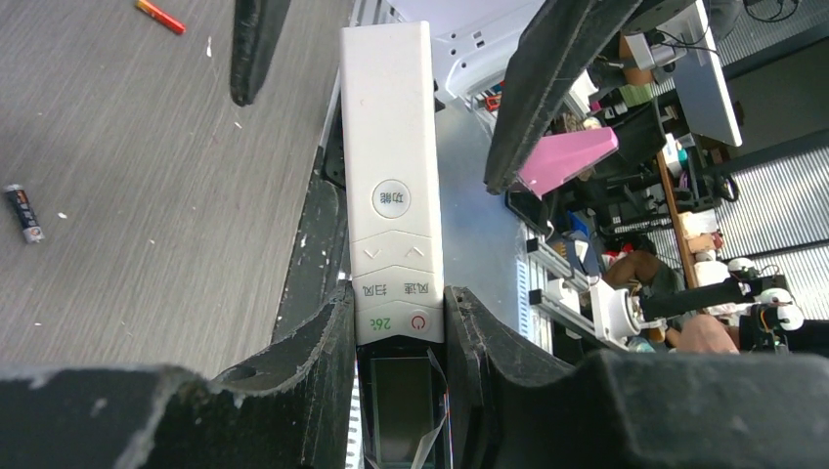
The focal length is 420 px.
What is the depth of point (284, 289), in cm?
43.8
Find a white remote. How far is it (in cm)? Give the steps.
Position in the image: (392, 191)
Edges: (346, 186), (437, 181)
Apparent span = sqrt((437 - 346)^2 + (186 - 181)^2) = 91 px
Real span: about 2.8 cm
Distance = focal length * real span / apparent span = 420 * 2.8 / 91 = 12.9 cm
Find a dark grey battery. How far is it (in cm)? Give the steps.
Position in the image: (16, 194)
Edges: (11, 185), (37, 242)
Apparent span = sqrt((37 - 11)^2 + (242 - 185)^2) = 63 px
Real span: about 4.3 cm
Distance = focal length * real span / apparent span = 420 * 4.3 / 63 = 28.7 cm
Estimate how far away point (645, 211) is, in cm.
326.9
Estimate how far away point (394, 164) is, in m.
0.13
